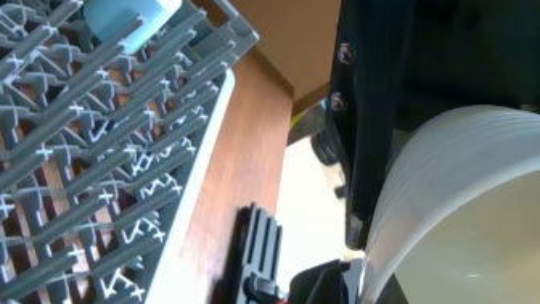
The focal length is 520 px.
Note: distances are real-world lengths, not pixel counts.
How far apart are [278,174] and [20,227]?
400mm

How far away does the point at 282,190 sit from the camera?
0.796m

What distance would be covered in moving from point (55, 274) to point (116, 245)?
0.081 m

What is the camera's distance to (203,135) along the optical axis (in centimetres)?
61.8

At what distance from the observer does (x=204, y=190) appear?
655 millimetres

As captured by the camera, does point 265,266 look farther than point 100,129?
Yes

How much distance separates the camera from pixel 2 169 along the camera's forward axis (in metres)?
0.473

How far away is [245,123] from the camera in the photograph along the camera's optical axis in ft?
2.597

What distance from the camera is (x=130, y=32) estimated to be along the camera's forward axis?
22.50 inches

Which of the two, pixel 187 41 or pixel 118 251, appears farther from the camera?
pixel 187 41

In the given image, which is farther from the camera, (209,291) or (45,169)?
(209,291)

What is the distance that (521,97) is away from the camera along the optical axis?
165 millimetres

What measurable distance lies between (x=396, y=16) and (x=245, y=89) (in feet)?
2.291

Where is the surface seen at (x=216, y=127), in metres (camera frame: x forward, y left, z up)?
(0.647, 0.062, 0.030)

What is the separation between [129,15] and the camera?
1.897 ft

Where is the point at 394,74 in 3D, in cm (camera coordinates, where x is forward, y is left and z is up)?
(13.9, -3.4, 2.1)

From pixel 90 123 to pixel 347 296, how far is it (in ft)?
1.630

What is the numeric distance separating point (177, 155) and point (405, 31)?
44.5cm

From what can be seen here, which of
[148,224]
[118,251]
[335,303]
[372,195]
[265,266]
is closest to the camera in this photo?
[335,303]

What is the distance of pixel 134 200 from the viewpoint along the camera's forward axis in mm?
559

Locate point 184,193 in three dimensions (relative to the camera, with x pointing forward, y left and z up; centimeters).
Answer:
(56.1, 8.5, -4.2)

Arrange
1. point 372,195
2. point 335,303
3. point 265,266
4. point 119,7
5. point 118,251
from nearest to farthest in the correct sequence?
point 335,303, point 372,195, point 118,251, point 119,7, point 265,266

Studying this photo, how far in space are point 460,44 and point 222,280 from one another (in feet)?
1.623
